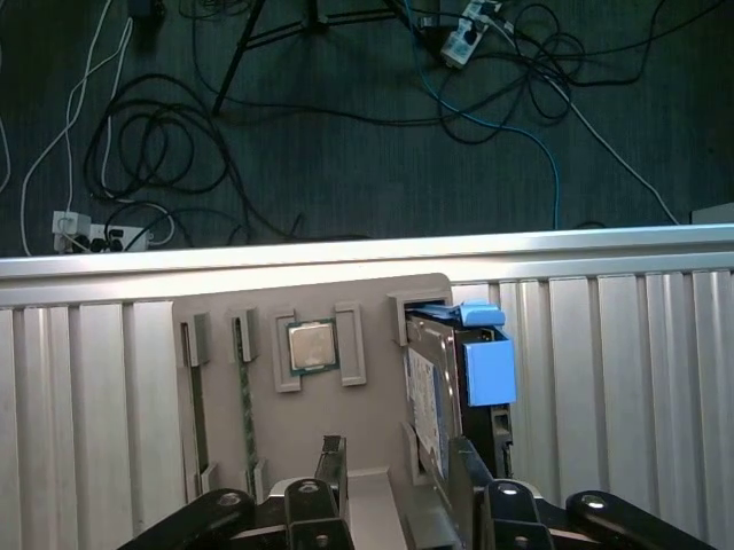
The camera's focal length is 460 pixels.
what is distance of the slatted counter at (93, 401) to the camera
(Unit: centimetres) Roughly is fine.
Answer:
I'd say 33 centimetres.
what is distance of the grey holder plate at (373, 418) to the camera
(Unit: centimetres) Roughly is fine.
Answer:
I'd say 33 centimetres.
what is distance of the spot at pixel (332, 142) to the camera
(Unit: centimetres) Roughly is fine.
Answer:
I'd say 118 centimetres.
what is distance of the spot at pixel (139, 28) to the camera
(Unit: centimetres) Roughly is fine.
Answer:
I'd say 117 centimetres.
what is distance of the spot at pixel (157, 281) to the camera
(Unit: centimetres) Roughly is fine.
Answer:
I'd say 34 centimetres.
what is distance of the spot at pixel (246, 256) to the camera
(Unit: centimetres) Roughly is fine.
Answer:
I'd say 34 centimetres.
